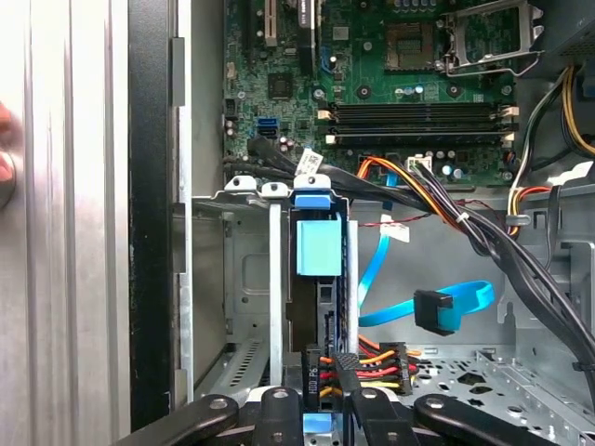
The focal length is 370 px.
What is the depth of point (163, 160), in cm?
16.2
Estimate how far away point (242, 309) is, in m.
0.333
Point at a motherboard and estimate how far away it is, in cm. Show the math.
Location: (344, 79)
Endpoints: (225, 93), (514, 93)
Size in pixels = 514 - 225 = 289 px
Real size: about 24.4 cm
Depth = focal length * real size / size in pixels = 370 * 24.4 / 289 = 31.2 cm
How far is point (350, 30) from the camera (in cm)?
31.4
